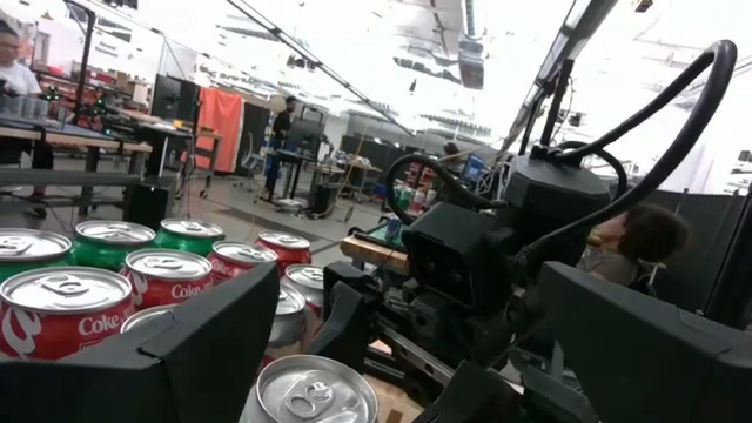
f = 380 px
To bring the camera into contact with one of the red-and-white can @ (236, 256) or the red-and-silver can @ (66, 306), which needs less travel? The red-and-silver can
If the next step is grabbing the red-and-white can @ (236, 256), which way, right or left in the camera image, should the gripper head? Left
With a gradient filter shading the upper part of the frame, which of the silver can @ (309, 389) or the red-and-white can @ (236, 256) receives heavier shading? The red-and-white can
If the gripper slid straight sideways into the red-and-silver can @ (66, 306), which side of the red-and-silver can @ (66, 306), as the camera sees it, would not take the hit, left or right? Left
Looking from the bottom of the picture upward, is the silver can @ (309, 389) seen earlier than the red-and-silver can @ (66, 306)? Yes
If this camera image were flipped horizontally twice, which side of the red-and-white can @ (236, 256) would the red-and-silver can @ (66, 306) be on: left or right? Left
